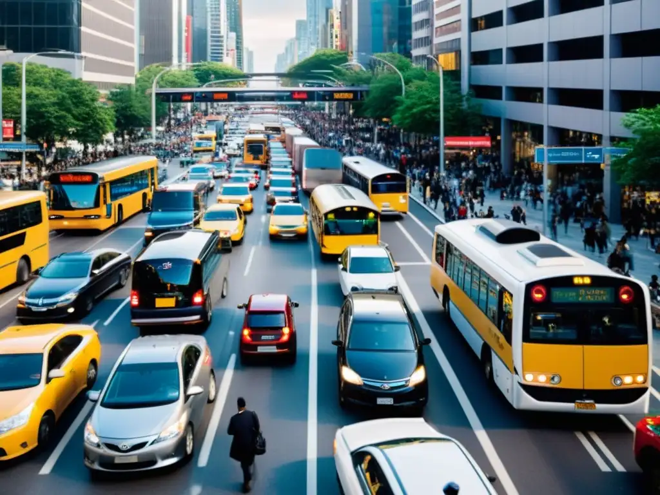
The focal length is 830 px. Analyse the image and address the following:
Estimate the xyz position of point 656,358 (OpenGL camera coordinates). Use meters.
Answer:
(7.46, -2.53, -18.88)

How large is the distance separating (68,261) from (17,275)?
4.05 meters

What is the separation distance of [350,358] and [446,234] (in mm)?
7929

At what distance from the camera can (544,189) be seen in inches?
1175

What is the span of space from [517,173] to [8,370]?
48198mm

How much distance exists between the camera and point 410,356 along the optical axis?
1506 centimetres

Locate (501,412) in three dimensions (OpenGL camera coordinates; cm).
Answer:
(320, -307, -1537)

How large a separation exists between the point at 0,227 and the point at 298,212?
573 inches

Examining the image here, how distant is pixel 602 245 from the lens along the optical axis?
3134 centimetres

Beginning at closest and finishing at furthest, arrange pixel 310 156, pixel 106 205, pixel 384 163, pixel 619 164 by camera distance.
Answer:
pixel 619 164, pixel 106 205, pixel 310 156, pixel 384 163

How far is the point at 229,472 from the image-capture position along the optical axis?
1272 cm

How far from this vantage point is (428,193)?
51.0 metres

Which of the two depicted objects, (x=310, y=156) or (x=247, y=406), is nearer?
(x=247, y=406)

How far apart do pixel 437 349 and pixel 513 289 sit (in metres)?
5.21

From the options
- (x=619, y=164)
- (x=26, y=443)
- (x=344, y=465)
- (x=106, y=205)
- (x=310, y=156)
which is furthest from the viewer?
(x=310, y=156)

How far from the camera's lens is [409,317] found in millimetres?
16422

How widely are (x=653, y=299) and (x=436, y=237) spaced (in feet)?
20.5

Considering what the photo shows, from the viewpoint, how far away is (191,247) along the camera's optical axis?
20.8 m

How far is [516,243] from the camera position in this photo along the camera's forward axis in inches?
708

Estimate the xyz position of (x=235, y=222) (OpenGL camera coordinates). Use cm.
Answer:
(-389, 105, -3397)

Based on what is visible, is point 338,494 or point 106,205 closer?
point 338,494

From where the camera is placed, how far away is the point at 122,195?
39.7 meters

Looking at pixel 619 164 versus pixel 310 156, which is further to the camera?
pixel 310 156
